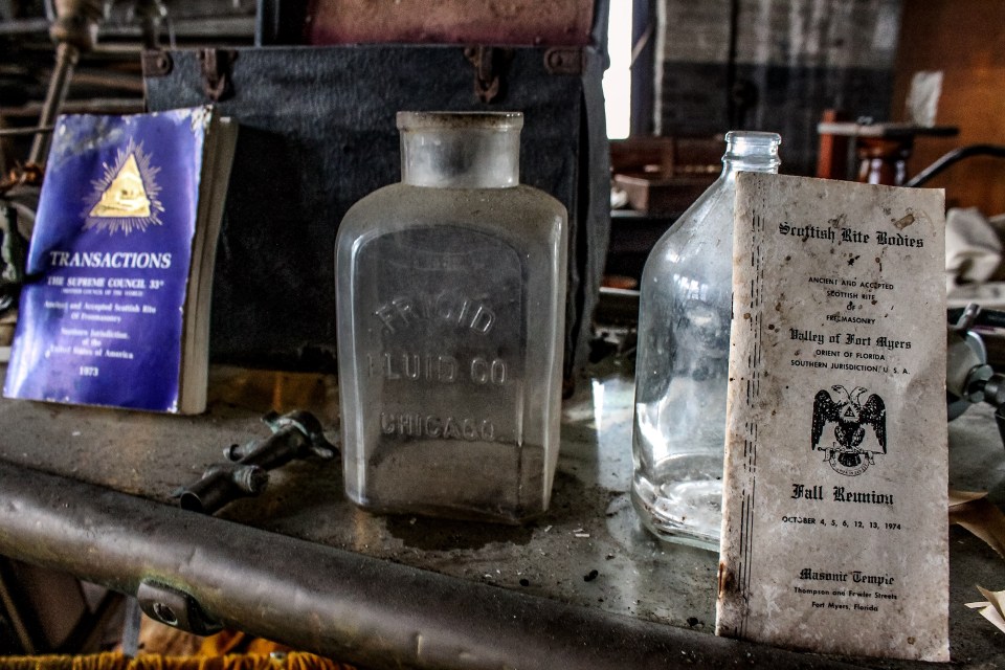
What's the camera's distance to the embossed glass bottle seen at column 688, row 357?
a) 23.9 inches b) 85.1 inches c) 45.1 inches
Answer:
a)
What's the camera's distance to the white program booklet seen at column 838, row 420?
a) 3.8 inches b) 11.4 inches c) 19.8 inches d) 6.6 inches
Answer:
c)
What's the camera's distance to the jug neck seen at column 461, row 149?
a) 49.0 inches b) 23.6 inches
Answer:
b)
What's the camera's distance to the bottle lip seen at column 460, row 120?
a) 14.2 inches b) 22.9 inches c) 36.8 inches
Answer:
b)
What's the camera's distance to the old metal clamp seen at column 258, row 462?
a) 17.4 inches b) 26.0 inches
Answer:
b)
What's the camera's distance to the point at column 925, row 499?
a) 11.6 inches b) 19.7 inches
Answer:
b)
